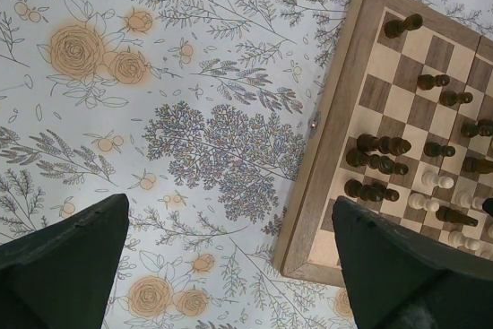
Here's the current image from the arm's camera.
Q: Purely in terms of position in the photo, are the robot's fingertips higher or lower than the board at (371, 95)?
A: lower
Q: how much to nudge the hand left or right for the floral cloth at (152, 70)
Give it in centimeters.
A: left: 6.7 cm
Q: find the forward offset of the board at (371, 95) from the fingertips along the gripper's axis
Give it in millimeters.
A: about 178 mm
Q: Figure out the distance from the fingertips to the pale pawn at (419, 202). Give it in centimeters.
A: about 28.8 cm
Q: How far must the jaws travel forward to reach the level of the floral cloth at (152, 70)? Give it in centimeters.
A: about 16.5 cm
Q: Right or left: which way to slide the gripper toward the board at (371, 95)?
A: right
